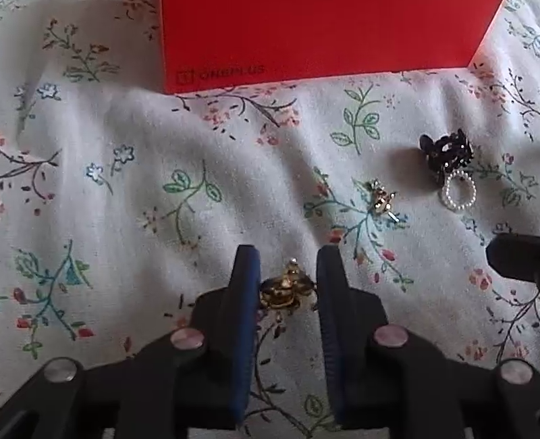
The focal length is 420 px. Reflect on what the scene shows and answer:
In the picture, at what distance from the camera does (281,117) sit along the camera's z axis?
17.1 cm

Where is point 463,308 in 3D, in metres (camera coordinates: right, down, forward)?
(0.073, 0.036, 0.145)

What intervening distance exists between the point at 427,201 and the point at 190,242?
100 mm

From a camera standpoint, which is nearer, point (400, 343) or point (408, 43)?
point (400, 343)

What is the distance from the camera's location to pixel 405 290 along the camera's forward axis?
5.80 inches

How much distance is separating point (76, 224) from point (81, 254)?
12 mm

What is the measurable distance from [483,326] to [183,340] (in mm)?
116

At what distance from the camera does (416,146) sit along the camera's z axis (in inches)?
7.22

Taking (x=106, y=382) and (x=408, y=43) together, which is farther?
(x=408, y=43)

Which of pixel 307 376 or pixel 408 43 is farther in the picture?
pixel 408 43

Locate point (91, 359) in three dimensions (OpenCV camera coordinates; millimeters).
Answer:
(-57, 47, 121)

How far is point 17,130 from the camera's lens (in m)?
0.151

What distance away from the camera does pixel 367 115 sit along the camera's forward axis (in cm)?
18.2

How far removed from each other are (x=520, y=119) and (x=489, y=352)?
135mm

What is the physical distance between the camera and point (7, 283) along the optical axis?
12.5 cm

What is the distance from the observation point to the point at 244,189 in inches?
6.16

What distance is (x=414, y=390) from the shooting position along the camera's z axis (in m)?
0.067
